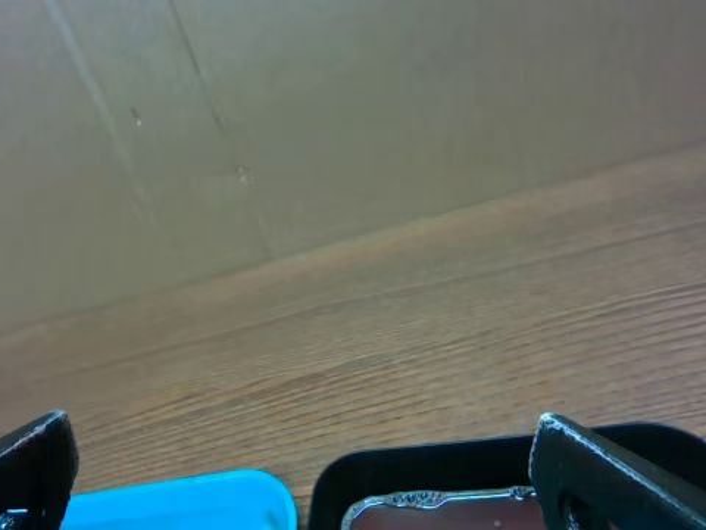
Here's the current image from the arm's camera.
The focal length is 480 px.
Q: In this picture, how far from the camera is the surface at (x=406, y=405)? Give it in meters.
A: 0.352 m
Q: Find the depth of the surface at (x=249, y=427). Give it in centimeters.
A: 37.6 cm
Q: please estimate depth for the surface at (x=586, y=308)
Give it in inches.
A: 15.5 in
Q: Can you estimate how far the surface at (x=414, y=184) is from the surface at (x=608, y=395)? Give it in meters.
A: 0.360 m
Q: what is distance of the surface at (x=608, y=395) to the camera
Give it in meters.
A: 0.316 m
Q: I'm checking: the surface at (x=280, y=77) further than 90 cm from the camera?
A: No
